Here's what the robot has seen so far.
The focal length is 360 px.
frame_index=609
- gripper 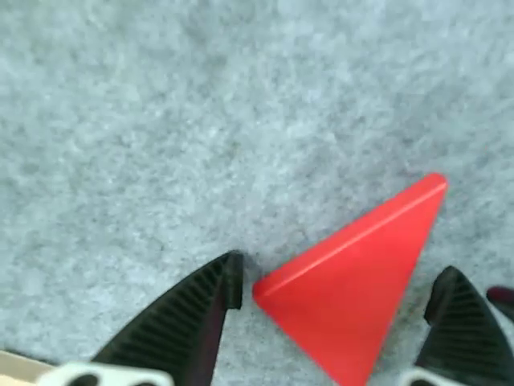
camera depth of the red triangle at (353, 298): 0.119 meters.
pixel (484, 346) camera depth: 0.081 meters.
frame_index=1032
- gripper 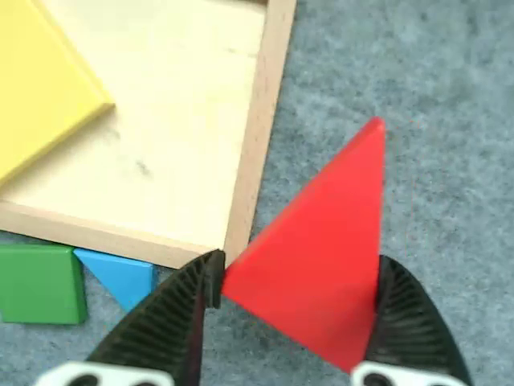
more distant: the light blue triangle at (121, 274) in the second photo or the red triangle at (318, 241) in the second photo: The light blue triangle.
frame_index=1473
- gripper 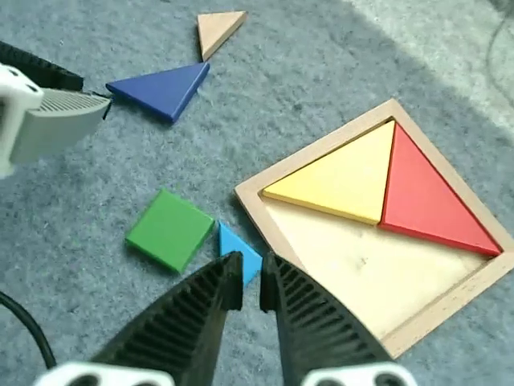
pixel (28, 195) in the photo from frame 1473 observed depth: 0.200 meters.
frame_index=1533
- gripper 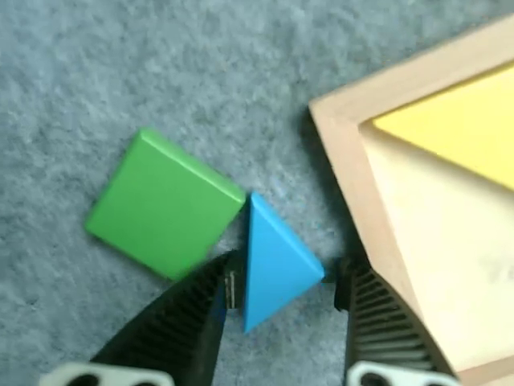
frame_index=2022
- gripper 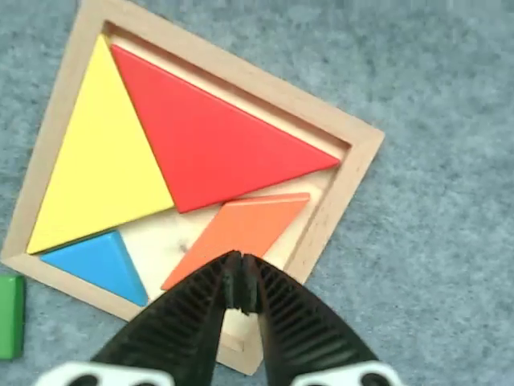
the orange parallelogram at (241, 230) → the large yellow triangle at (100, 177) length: 0.059 meters.
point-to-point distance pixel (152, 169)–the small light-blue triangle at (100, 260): 0.046 meters.
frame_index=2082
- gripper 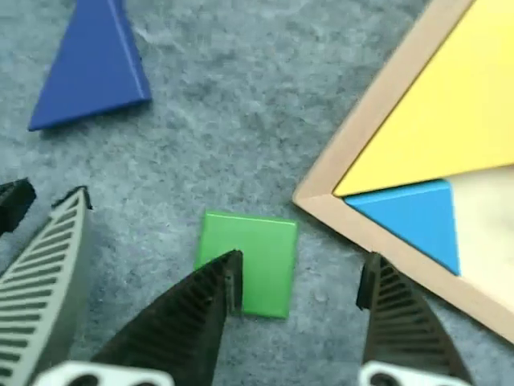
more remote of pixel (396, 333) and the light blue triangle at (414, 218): The light blue triangle at (414, 218).
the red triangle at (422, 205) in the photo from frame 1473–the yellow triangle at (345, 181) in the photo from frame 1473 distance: 0.047 meters.
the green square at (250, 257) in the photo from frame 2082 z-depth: 0.140 meters.
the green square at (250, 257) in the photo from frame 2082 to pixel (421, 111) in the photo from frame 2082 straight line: 0.081 meters.
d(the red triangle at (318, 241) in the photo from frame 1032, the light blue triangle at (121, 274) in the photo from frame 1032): 0.092 meters.
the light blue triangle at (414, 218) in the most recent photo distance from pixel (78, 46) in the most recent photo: 0.139 meters.
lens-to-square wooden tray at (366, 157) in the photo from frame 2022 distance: 0.139 meters.
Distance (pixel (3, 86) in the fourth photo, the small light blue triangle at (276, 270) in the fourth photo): 0.093 meters.
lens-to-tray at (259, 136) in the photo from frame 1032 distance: 0.143 meters.
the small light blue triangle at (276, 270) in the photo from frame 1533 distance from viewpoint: 0.110 meters.
